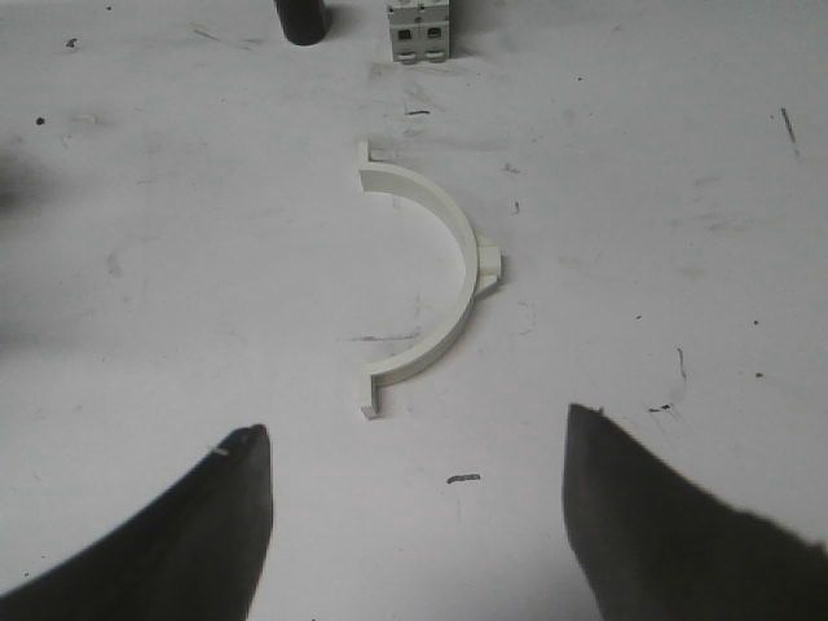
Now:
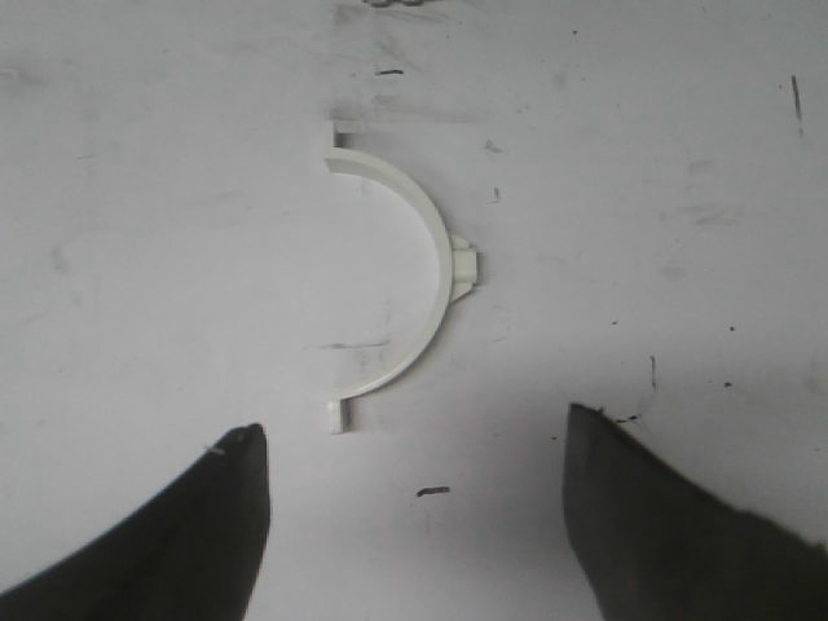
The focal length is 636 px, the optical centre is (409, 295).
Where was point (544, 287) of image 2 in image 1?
[566, 285]
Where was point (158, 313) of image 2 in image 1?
[199, 311]
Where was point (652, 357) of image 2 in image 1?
[679, 349]
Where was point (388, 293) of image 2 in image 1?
[417, 291]
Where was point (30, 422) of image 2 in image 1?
[65, 411]
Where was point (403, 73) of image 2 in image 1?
[429, 113]
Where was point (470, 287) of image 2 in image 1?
[495, 280]
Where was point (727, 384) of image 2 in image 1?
[758, 375]
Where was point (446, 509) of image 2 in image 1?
[477, 497]
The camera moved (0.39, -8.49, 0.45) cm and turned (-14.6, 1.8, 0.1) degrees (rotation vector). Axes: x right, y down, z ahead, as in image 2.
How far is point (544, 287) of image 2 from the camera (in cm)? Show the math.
Match in image 1: (566, 285)
Lens distortion: small
Corrected for the turn = (566, 285) rotated by (14.6, -1.8, -0.1) degrees = (550, 119)
Disparity in y = 119 - 287 = -168 px
Pixels from centre = 119 - 295 = -176 px
Depth = (focal length * move down - pixels from centre * move ahead) / disparity = (636 * (-8.49) - (-176) * 0.45) / (-168) = (-5399.64 - (-79.2)) / (-168) = -5320.44 / (-168) = 31.7 cm
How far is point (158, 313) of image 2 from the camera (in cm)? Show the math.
Match in image 1: (199, 311)
Lens distortion: small
Corrected for the turn = (199, 311) rotated by (14.6, -1.8, -0.1) degrees = (170, 146)
Disparity in y = 146 - 313 = -167 px
Pixels from centre = 146 - 295 = -149 px
Depth = (focal length * move down - pixels from centre * move ahead) / disparity = (636 * (-8.49) - (-149) * 0.45) / (-167) = (-5399.64 - (-67.05)) / (-167) = -5332.59 / (-167) = 31.9 cm
